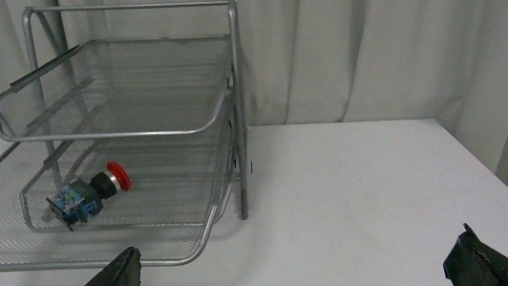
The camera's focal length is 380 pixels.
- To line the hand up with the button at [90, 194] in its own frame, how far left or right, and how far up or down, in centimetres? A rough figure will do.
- left 17 centimetres, down 14 centimetres
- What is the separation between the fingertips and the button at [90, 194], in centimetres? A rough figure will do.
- 32 centimetres
